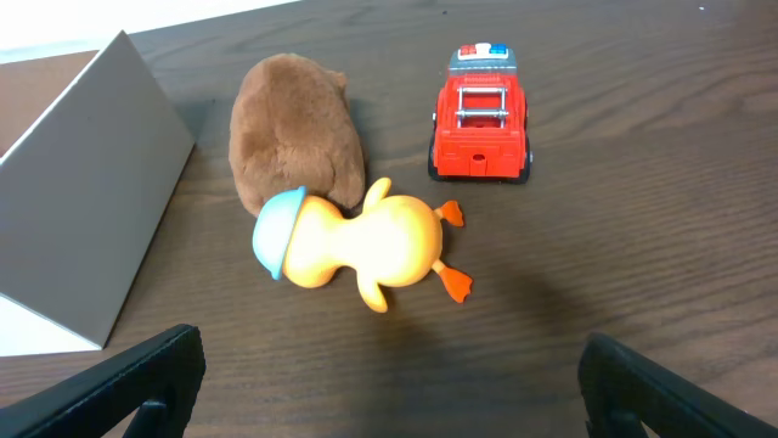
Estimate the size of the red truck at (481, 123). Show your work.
Real size: about 8.3 cm
Edge pixels: (479, 177), (485, 42)
Size in the image = sqrt((485 - 479)^2 + (177 - 42)^2) = 135 px
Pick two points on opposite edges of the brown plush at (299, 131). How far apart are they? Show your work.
Real size: about 7.5 cm
Edge pixels: (229, 137), (354, 128)
Size in the image = sqrt((354 - 229)^2 + (137 - 128)^2) = 125 px
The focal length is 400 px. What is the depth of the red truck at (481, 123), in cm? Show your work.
Depth = focal length * real size / size in the image = 400 * 8.3 / 135 = 24.6 cm
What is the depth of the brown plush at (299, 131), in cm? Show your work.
Depth = focal length * real size / size in the image = 400 * 7.5 / 125 = 24.0 cm
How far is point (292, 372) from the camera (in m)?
0.203
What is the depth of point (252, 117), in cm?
22.9
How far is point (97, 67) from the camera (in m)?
0.235
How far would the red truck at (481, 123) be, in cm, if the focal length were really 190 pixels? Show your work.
Depth = focal length * real size / size in the image = 190 * 8.3 / 135 = 11.7 cm
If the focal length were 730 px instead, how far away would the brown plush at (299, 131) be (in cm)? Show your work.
Depth = focal length * real size / size in the image = 730 * 7.5 / 125 = 43.8 cm
